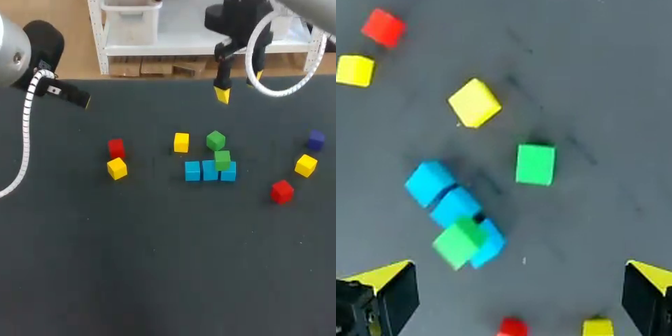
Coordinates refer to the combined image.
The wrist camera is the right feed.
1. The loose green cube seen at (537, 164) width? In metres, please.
0.031
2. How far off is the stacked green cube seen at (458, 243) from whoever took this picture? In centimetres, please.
22.0
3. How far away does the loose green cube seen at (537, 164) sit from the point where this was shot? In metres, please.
0.237
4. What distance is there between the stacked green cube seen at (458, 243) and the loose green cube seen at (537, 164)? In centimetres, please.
9.1
